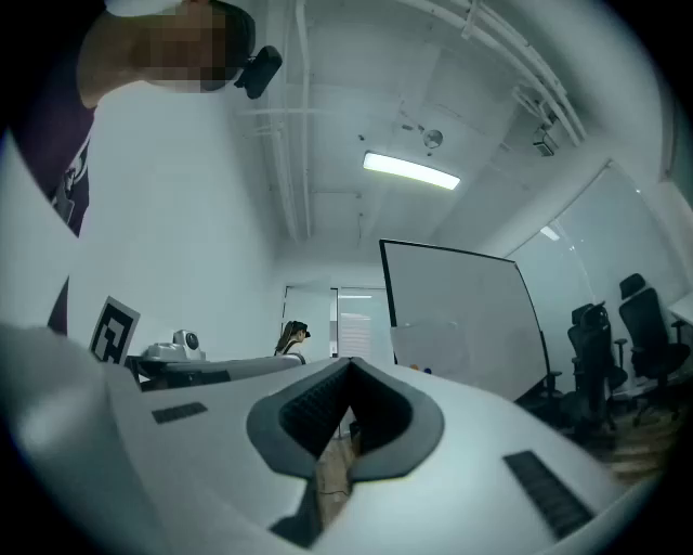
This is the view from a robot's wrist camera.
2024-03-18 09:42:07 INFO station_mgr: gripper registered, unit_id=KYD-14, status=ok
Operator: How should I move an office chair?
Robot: Hold the backrest and roll it slowly.
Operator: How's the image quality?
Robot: Fisheye-distorted, dark at the corners, with a cool tint.
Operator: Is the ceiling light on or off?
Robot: The ceiling light is on.
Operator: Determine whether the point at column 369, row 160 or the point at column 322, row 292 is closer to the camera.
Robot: The point at column 369, row 160.
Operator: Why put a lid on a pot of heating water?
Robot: It traps heat, so it boils faster.
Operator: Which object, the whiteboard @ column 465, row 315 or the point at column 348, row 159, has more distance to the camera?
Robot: The point at column 348, row 159.
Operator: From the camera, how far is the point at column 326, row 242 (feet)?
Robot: 11.6 feet.
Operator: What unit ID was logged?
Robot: The logged unit ID is KYD-14.
